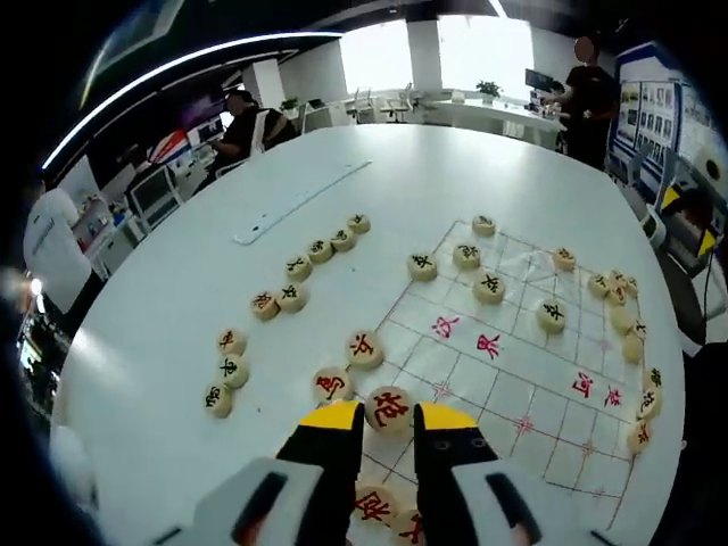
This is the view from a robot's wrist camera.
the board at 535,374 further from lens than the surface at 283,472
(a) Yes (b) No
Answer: a
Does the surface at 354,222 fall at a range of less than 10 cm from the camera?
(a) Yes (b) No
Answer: b
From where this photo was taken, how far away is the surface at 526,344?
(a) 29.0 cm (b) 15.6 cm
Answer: b
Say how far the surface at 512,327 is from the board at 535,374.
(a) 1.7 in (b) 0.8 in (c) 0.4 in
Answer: a
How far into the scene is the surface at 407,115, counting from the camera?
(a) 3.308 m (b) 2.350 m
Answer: a
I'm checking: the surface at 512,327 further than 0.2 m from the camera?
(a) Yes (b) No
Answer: b
